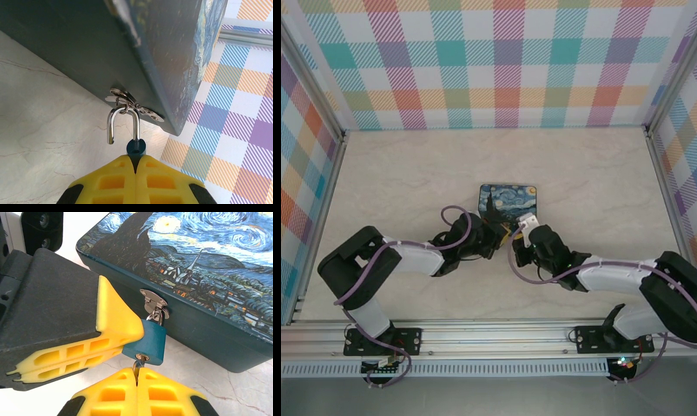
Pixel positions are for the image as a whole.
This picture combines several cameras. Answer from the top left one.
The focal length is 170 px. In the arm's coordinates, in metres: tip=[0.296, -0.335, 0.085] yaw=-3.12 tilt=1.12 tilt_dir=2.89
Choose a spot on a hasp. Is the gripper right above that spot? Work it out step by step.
Hasp: pixel (132, 106)
Where the gripper would land: (51, 126)
Error right in the image ≈ 0.021 m
Error up in the image ≈ 0.022 m
Image right, in the arm's axes = (cos(yaw), sin(yaw)) = (cos(-3.12), sin(-3.12)) = (-1.000, -0.022)
Image up, in the arm's axes = (-sin(yaw), cos(yaw)) = (0.022, -1.000)
Move = error right × image right + error up × image up = 0.021 × (-1.000, -0.022) + 0.022 × (0.022, -1.000) = (-0.021, -0.022) m
Target = tip + move = (0.296, -0.335) + (-0.021, -0.022) = (0.275, -0.357) m
Length of the move = √((-0.021)² + (-0.022)²) = 0.030 m
Lined up (within 0.02 m)? 0.030 ≥ 0.02, so no
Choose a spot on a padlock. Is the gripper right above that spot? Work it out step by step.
Padlock: pixel (135, 148)
Where the gripper would land: (51, 126)
Error right in the image ≈ 0.005 m
Error up in the image ≈ 0.008 m (measured in the arm's xy plane; from this camera angle, the point appears below the landing spot)
Image right, in the arm's axes = (cos(yaw), sin(yaw)) = (cos(-3.12), sin(-3.12)) = (-1.000, -0.022)
Image up, in the arm's axes = (-sin(yaw), cos(yaw)) = (0.022, -1.000)
Move = error right × image right + error up × image up = 0.005 × (-1.000, -0.022) + 0.008 × (0.022, -1.000) = (-0.005, -0.008) m
Target = tip + move = (0.296, -0.335) + (-0.005, -0.008) = (0.291, -0.343) m
Length of the move = √((-0.005)² + (-0.008)²) = 0.009 m
Lined up (within 0.02 m)? 0.009 < 0.02, so yes
